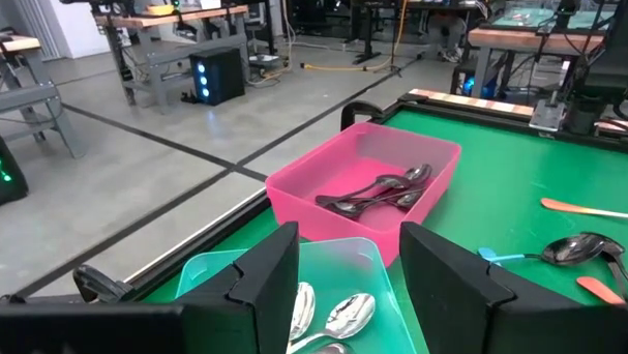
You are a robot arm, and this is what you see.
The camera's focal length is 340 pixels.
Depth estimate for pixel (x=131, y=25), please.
It's 8.5 feet away.
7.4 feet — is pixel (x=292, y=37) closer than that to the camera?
no
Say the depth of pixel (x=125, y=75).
Pixel (x=125, y=75) sits about 10.4 feet away.
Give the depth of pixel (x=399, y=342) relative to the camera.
Around 0.9 feet.
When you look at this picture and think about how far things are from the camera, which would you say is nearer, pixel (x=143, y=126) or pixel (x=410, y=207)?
Pixel (x=410, y=207), by the look of it.
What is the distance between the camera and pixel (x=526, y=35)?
5.3 feet from the camera.
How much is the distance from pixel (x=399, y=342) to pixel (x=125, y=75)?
11.8 feet
